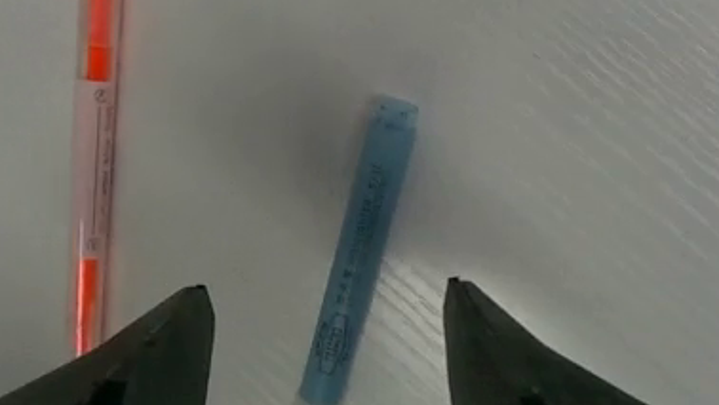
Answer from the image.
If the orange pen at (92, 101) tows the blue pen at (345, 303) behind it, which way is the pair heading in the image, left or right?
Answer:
left
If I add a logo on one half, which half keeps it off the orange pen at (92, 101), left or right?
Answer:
right
